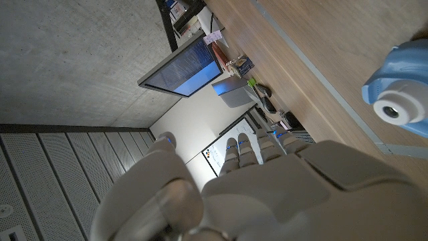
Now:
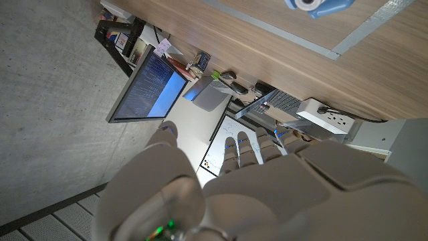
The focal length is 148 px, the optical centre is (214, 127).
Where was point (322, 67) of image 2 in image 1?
[364, 148]
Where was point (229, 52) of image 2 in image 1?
[275, 77]
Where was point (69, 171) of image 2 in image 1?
[91, 104]
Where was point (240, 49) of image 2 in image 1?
[288, 82]
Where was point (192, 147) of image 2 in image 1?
[201, 132]
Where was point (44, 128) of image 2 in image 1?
[83, 59]
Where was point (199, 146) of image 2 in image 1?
[208, 133]
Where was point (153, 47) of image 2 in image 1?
[204, 34]
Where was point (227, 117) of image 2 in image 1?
[244, 120]
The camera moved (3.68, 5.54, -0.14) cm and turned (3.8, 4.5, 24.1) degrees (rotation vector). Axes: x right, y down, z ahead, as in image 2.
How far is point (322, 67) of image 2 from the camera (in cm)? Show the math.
Match in image 1: (364, 148)
Lens distortion: small, but non-square pixels can throw off triangulation
Estimated depth ≈ 31.6 cm
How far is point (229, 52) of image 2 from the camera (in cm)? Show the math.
Match in image 1: (275, 77)
Lens distortion: small, but non-square pixels can throw off triangulation
Estimated depth ≈ 48.8 cm
